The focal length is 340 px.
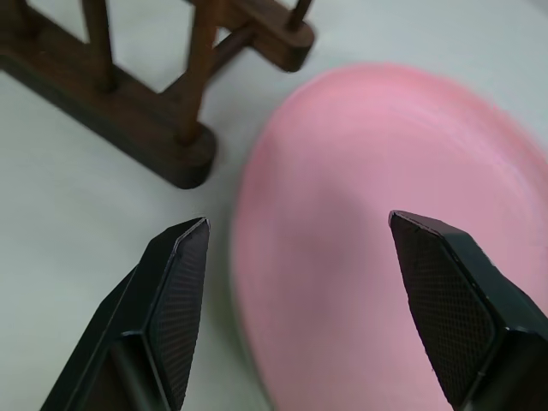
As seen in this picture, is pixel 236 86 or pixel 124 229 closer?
pixel 124 229

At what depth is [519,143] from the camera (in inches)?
8.29

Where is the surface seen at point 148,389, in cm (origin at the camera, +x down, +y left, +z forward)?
(3.4, 2.2, 6.1)

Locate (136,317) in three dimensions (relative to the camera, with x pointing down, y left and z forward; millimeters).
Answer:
(20, 23, 59)

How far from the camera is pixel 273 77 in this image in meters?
0.20

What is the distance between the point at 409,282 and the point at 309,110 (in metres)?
0.11

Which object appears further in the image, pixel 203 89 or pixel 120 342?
pixel 203 89

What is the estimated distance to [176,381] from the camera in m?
0.07

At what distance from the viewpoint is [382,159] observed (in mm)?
172

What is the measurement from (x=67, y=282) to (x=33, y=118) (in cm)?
7.6

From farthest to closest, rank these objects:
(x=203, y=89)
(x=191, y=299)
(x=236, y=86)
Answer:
(x=236, y=86) → (x=203, y=89) → (x=191, y=299)

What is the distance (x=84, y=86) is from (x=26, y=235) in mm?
66

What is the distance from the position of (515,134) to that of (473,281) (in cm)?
19.8

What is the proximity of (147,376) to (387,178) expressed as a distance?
14.1cm

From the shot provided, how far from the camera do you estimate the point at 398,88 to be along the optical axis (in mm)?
198

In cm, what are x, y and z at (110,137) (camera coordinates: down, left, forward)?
(-3.0, 7.0, 14.8)

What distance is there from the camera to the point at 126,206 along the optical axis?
145 mm

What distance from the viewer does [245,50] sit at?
207 millimetres

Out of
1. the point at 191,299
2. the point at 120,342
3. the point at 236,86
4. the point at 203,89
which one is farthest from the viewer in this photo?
the point at 236,86

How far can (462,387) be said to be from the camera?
0.07 meters

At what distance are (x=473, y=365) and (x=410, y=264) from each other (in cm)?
3.0

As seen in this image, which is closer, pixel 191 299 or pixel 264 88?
pixel 191 299

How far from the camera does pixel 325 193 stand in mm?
149
